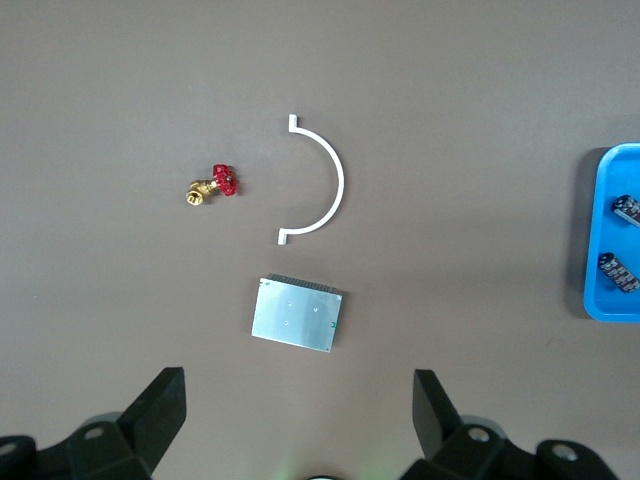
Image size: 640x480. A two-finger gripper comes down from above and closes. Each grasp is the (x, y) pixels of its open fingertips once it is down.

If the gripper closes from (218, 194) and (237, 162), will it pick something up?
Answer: Yes

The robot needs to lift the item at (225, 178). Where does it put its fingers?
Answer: [[214, 154], [239, 205]]

